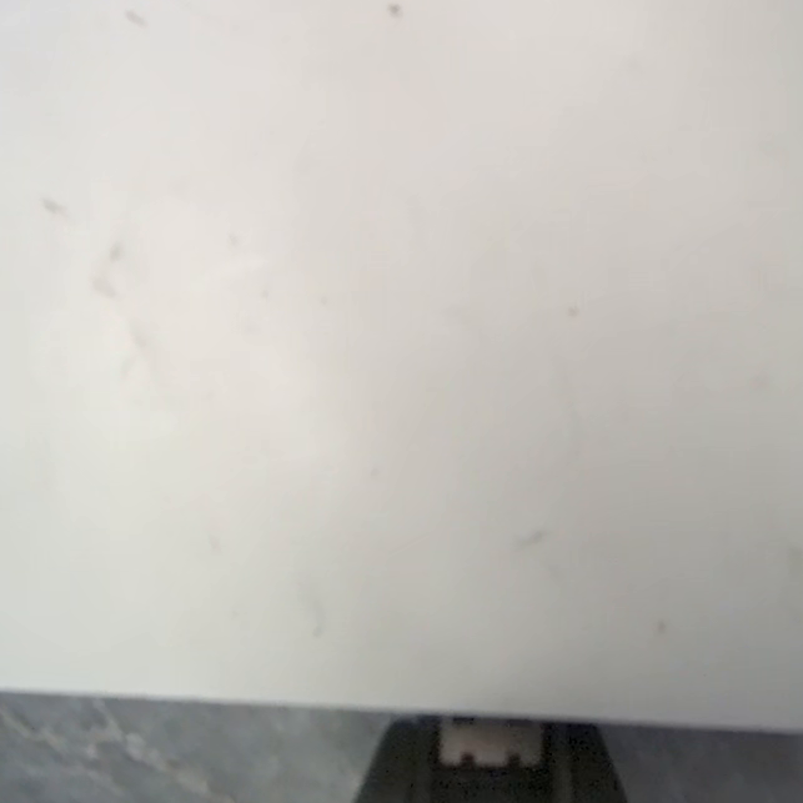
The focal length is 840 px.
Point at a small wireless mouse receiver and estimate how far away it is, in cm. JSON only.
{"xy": [490, 743], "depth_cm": 9.0}
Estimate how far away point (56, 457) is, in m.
0.08
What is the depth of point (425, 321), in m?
0.08
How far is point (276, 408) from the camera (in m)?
0.08
